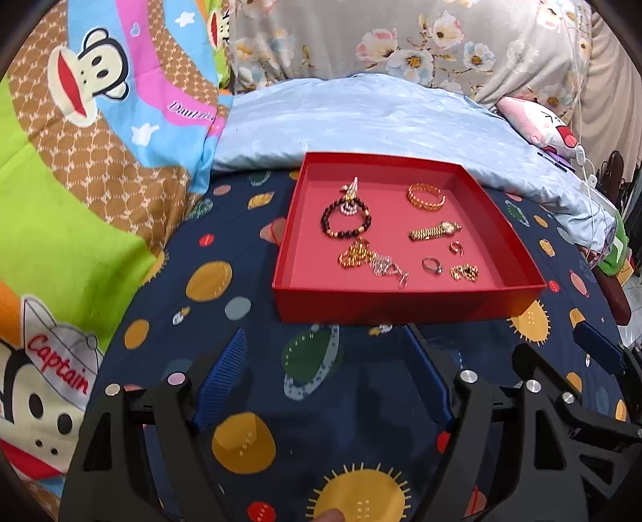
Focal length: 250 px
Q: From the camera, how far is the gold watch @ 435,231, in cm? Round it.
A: 27 cm
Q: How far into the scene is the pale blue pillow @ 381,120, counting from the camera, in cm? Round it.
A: 50 cm
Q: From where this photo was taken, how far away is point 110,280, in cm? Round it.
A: 19 cm
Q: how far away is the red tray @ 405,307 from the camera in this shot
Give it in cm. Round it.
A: 17 cm
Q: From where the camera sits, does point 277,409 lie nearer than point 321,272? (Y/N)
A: Y
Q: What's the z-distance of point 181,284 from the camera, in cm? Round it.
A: 23 cm
